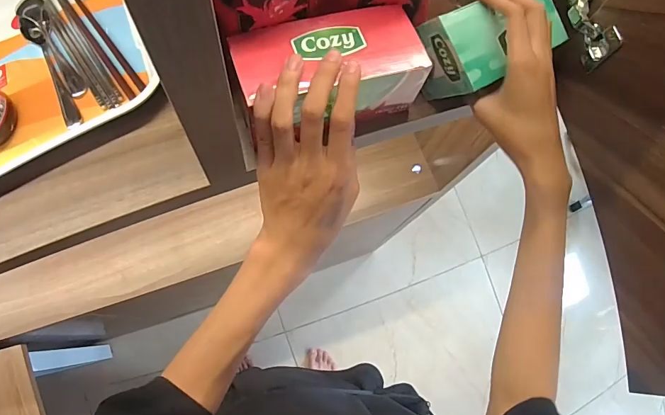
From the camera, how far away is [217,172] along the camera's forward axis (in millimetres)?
354

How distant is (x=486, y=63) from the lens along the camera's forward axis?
333 millimetres

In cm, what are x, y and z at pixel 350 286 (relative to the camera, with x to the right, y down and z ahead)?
(6.6, 28.0, 154.2)

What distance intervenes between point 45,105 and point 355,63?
0.989 feet

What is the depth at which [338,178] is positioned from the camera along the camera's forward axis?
1.050 ft

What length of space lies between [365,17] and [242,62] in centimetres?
10.8

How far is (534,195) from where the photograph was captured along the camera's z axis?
32.9cm

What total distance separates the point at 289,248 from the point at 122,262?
1.761 ft

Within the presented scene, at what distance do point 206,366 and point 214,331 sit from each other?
3.3cm

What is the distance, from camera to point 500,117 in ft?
1.070

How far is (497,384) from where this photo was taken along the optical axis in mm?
378

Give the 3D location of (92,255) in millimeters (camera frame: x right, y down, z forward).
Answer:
(-455, 91, 736)

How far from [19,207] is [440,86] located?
1.315 ft

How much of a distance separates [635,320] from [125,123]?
0.519m

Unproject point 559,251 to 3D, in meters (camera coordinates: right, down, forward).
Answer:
(0.200, 0.036, 0.343)

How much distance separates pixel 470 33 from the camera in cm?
32.6

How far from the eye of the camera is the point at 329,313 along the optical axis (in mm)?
1484

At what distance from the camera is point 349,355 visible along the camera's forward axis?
1493 millimetres
